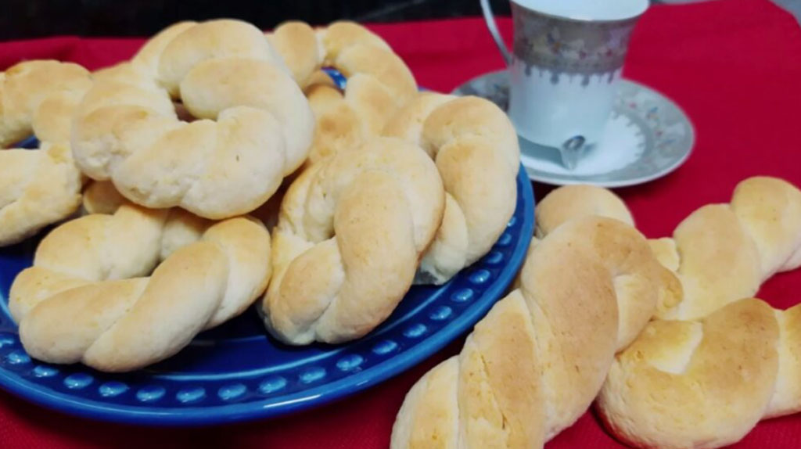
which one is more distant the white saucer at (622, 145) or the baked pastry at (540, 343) I think the white saucer.
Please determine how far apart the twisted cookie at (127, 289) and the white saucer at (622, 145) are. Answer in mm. It's about 275 mm.
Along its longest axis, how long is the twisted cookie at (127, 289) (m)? 0.089 m end to end.
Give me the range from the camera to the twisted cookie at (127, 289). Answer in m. I'd say 0.349 m.
